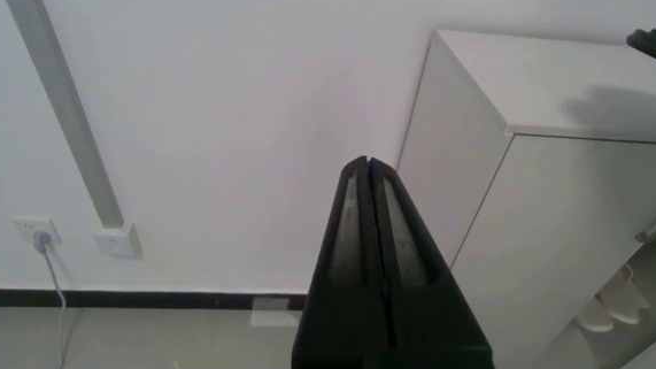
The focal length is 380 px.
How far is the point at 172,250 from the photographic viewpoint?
3.016 ft

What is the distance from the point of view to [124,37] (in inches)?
23.85

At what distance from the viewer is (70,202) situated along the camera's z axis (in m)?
0.81

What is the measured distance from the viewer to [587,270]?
0.56 m

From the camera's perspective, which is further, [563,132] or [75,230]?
[75,230]

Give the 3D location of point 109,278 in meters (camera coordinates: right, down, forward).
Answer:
(-0.571, 0.246, 0.974)

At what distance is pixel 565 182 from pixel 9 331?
1288 millimetres

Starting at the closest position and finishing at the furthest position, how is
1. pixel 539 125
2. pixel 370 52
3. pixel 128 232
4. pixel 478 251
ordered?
pixel 539 125 → pixel 478 251 → pixel 370 52 → pixel 128 232

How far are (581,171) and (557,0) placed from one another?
370mm

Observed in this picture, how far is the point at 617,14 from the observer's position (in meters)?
0.64

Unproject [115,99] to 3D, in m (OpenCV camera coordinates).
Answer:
(-0.379, -0.151, 0.666)

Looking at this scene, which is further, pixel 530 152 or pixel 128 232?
pixel 128 232

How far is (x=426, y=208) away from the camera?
0.61 meters

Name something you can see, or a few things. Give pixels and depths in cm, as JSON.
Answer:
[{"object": "white slippers", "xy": [612, 306], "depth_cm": 77.9}]

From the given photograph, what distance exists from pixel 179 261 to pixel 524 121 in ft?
2.80

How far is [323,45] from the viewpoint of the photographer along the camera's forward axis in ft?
2.08

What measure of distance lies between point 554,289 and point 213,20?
0.70 meters

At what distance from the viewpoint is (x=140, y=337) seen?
1.00 m
